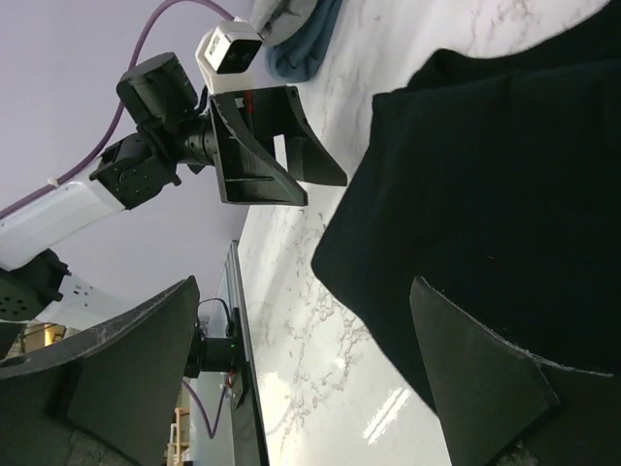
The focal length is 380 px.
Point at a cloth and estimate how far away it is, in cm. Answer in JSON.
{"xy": [294, 62], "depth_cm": 53.7}
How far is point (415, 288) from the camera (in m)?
0.145
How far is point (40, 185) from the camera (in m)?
0.761
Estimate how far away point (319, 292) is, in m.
0.441
